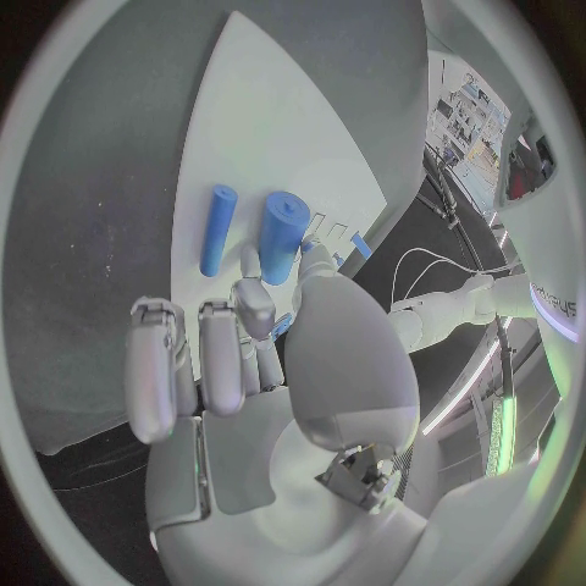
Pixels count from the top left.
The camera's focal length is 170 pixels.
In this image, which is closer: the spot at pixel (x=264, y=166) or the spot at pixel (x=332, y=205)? The spot at pixel (x=264, y=166)
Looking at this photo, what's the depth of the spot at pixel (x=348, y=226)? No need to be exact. 10 inches
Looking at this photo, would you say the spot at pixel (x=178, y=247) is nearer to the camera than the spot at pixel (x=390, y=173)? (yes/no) Yes
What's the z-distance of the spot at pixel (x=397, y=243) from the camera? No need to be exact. 26 inches
